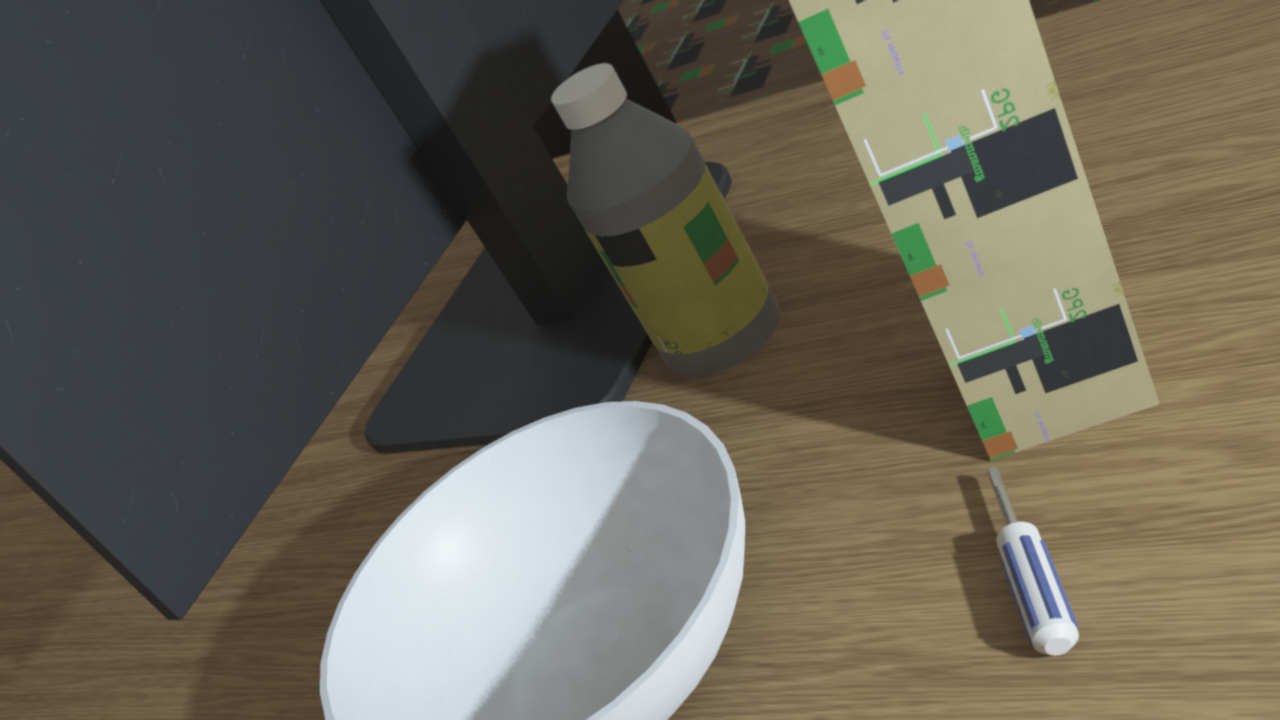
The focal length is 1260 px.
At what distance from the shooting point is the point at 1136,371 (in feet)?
1.447

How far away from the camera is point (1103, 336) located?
43.2cm

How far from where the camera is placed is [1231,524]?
399 millimetres

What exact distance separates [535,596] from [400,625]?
0.056m

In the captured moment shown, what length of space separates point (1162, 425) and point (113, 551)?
0.383 metres

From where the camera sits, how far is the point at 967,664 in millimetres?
405

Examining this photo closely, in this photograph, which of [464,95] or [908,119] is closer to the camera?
[908,119]

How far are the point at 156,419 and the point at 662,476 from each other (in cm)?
19.8

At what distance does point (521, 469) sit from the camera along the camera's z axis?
0.526 metres

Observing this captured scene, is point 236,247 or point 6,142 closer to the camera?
point 6,142

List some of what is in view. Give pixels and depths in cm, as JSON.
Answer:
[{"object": "monitor", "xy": [278, 250], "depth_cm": 54.5}, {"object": "bowl", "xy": [548, 578], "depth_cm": 52.1}]

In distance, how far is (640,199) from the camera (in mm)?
537

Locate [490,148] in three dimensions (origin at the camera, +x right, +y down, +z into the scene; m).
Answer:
(-0.075, -0.106, 0.630)

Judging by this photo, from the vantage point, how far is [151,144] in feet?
1.631

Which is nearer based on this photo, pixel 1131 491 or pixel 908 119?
pixel 908 119

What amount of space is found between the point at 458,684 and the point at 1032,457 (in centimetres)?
23.6

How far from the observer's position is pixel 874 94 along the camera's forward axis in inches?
14.99

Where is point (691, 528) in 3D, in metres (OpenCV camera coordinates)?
(0.020, 0.066, 0.489)
